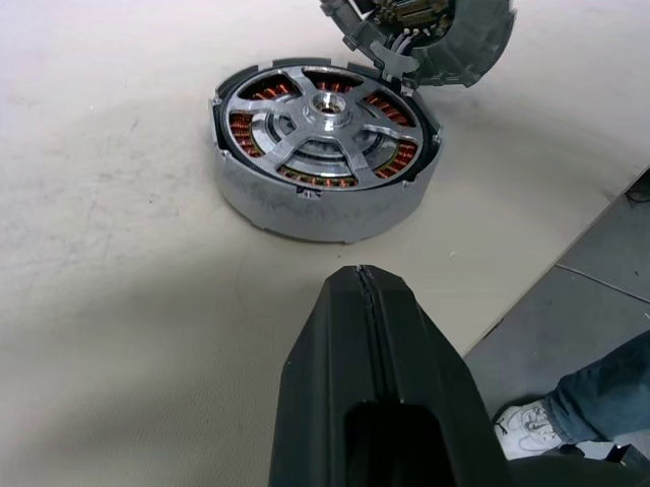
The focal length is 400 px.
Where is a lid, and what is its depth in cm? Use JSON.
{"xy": [439, 43], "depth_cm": 16.2}
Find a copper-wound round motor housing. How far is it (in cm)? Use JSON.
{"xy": [328, 159], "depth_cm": 15.5}
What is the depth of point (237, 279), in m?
0.143
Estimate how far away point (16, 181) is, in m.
0.163
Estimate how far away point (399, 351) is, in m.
0.064
